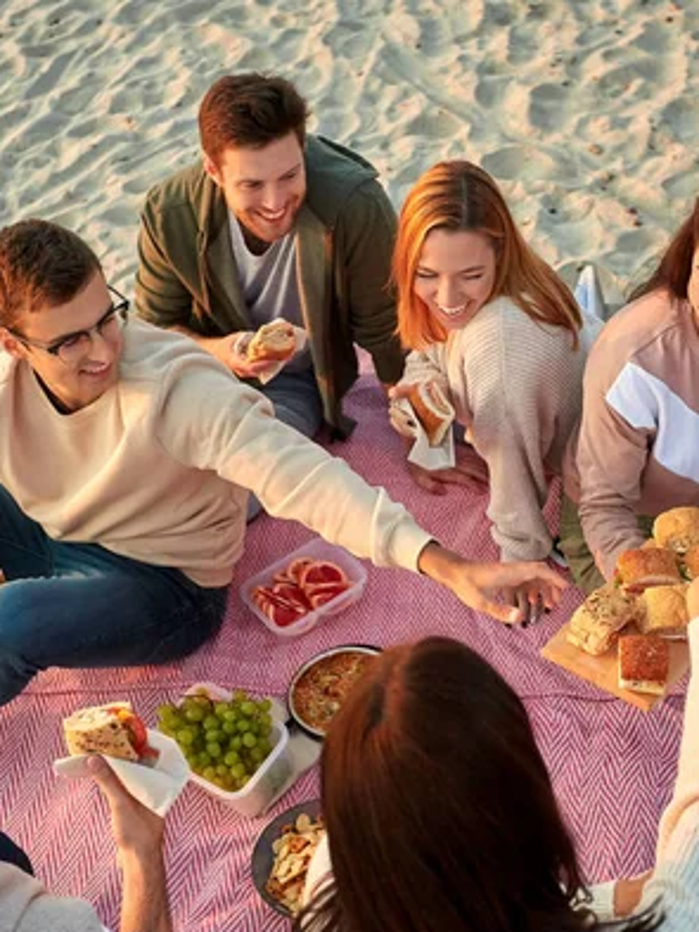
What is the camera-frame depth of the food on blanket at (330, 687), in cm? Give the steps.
Edge pixels: (369, 645), (309, 735)
True size parallel to the image plane ≈ 34.1 cm
Size in the image = √((369 − 309)² + (735 − 645)²) = 108 px
Focal length ≈ 1130 px
Depth = focal length × true size / size in the image = 1130 × 34.1 / 108 = 356.8 cm
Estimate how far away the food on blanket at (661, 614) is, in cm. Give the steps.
Edge pixels: (674, 584), (674, 639)
True size parallel to the image plane ≈ 14.6 cm
Size in the image = 639 − 584 = 55 px
Depth = focal length × true size / size in the image = 1130 × 14.6 / 55 = 300.0 cm
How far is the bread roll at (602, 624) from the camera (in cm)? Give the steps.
Edge pixels: (626, 590), (579, 649)
True size parallel to the image plane ≈ 21.0 cm
Size in the image = √((626 − 579)² + (649 − 590)²) = 75 px
Depth = focal length × true size / size in the image = 1130 × 21.0 / 75 = 316.4 cm
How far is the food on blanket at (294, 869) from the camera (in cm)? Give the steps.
Edge pixels: (308, 813), (278, 907)
True size parallel to the image plane ≈ 26.5 cm
Size in the image = √((308 − 278)² + (907 − 813)²) = 99 px
Depth = focal length × true size / size in the image = 1130 × 26.5 / 99 = 302.5 cm
